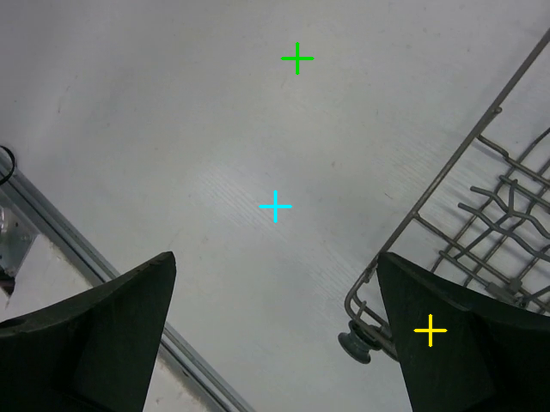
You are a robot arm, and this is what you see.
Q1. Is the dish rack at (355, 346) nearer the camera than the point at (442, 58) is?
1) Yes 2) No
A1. 1) Yes

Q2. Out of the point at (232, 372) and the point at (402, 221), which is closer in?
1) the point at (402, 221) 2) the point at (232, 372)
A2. 1) the point at (402, 221)

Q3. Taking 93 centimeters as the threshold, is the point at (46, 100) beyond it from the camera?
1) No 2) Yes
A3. 1) No

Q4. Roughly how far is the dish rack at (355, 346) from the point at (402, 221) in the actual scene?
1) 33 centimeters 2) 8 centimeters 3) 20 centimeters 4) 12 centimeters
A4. 4) 12 centimeters

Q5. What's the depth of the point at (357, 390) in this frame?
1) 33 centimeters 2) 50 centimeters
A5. 1) 33 centimeters

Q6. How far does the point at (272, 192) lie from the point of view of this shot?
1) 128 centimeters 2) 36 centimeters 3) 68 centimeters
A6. 2) 36 centimeters

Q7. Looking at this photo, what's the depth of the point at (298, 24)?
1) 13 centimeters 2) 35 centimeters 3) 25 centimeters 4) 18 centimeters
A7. 2) 35 centimeters

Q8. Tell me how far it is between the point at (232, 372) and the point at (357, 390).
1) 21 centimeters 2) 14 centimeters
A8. 2) 14 centimeters

